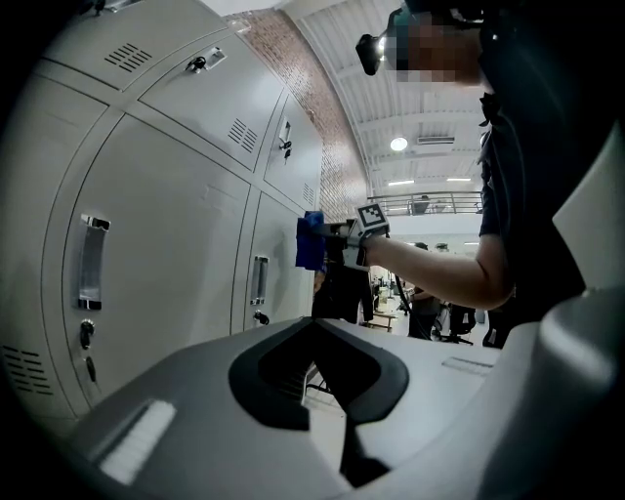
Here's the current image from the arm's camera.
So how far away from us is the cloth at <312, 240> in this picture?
0.383 metres
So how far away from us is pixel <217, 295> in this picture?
0.220 metres
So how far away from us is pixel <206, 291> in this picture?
0.204 metres
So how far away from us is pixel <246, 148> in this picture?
0.267 metres
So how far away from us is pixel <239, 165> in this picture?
0.257 metres
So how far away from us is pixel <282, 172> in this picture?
0.376 metres
